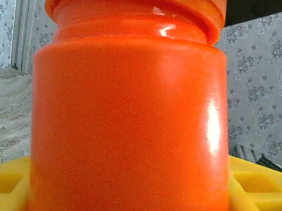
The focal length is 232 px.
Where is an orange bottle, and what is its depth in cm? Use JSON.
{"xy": [130, 128], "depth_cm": 4.4}
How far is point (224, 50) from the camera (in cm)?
60.4
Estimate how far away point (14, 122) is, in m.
0.498
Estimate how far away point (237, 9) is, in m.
0.119
